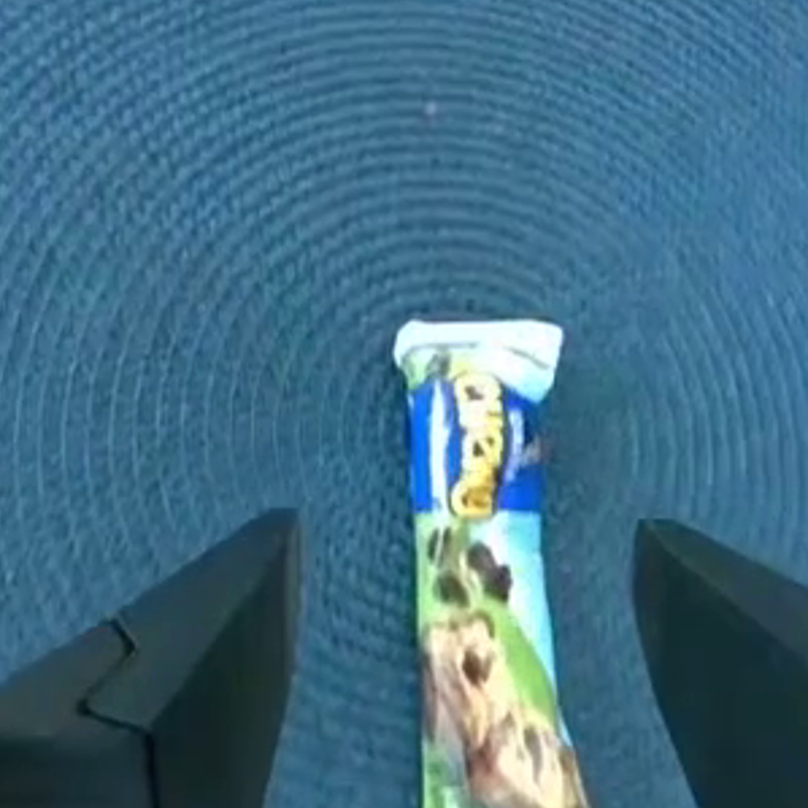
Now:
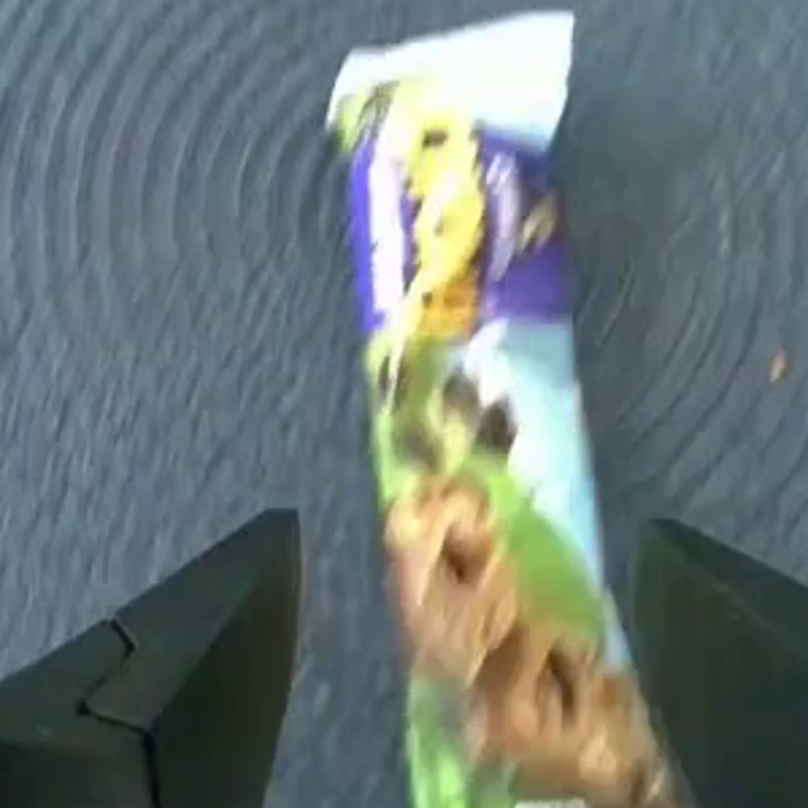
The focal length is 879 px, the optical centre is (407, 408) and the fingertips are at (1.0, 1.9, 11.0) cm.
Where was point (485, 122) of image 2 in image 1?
[505, 384]
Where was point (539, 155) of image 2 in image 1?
[535, 403]
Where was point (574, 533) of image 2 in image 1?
[543, 659]
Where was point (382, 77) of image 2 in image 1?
[433, 340]
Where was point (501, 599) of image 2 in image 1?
[497, 695]
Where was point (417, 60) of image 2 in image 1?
[456, 332]
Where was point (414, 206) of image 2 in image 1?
[459, 436]
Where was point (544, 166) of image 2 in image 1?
[538, 411]
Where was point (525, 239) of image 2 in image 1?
[526, 458]
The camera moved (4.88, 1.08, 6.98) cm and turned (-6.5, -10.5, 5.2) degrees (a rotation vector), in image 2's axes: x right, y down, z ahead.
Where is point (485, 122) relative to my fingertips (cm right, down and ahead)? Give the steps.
In image 1: (505, 384)
Lens distortion: small
Corrected for the turn = (505, 384) rotated by (6.5, 10.5, -5.2) degrees = (668, 264)
Shift in x = 668 − 485 = 183 px
Pixels from centre = 668 − 407 = 261 px
Depth = (focal length × move right − pixels from centre × move ahead) ÷ shift = (879 × 4.88 − 261 × 6.98) ÷ 183 = (4289.52 − 1821.78) ÷ 183 = 2467.74 ÷ 183 = 13.5 cm
Right of the camera = (x − centre x) × depth ÷ focal length = (485 − 407) × 13.5 ÷ 879 = 1.2 cm
Down from the camera = (y − centre y) × depth ÷ focal length = (122 − 408) × 13.5 ÷ 879 = -4.4 cm
Offset = (right, down, depth) − fingertips = (1.2, -4.4, 13.5) − (1.0, 1.9, 11.0) = (0.2, -6.3, 2.5) cm
Would the fingertips close on that exact spot? no
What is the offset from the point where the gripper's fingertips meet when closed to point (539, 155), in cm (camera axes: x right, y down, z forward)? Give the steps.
In image 1: (535, 403)
Lens distortion: small
Corrected for the turn = (535, 403) rotated by (6.5, 10.5, -5.2) degrees = (702, 280)
Shift in x = 702 − 539 = 163 px
Pixels from centre = 702 − 407 = 295 px
Depth = (focal length × move right − pixels from centre × move ahead) ÷ shift = (879 × 4.88 − 295 × 6.98) ÷ 163 = (4289.52 − 2059.1) ÷ 163 = 2230.42 ÷ 163 = 13.7 cm
Right of the camera = (x − centre x) × depth ÷ focal length = (539 − 407) × 13.7 ÷ 879 = 2.1 cm
Down from the camera = (y − centre y) × depth ÷ focal length = (155 − 408) × 13.7 ÷ 879 = -3.9 cm
Offset = (right, down, depth) − fingertips = (2.1, -3.9, 13.7) − (1.0, 1.9, 11.0) = (1.1, -5.8, 2.7) cm
Would the fingertips close on that exact spot? no
